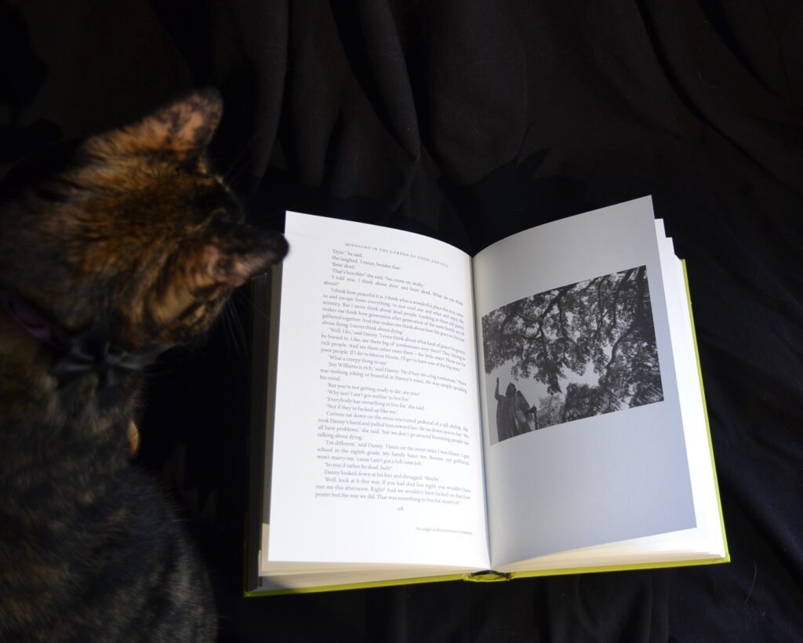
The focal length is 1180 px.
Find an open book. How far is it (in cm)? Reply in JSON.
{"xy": [478, 407], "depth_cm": 76.4}
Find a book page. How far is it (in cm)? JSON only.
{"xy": [579, 385], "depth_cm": 73.8}
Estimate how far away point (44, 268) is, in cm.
62.8
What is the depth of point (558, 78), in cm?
86.9
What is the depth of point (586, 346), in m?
0.747
